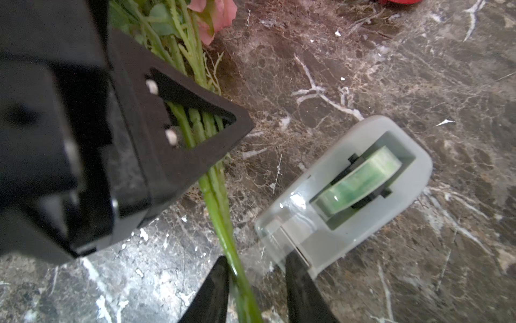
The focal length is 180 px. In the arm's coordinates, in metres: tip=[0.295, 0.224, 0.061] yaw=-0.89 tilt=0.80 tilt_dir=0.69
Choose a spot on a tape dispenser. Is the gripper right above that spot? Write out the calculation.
Tape dispenser: at (349, 192)
Spot straight below the gripper: (258, 251)
Gap right in the picture ≈ 0.051 m
Gap up in the picture ≈ 0.035 m
Picture right, in the arm's axes = (cos(yaw), sin(yaw)) = (cos(-0.89), sin(-0.89)) = (0.629, -0.777)
Picture up, in the arm's axes = (-sin(yaw), cos(yaw)) = (0.777, 0.629)
Move = gap right * picture right + gap up * picture up = 0.051 * (0.629, -0.777) + 0.035 * (0.777, 0.629) = (0.059, -0.018) m
Target = tip + move = (0.295, 0.224) + (0.059, -0.018) = (0.354, 0.206) m
Length of the move = sqrt(0.059^2 + (-0.018)^2) = 0.062 m
Lined up (within 0.02 m)? 0.062 >= 0.02, so no
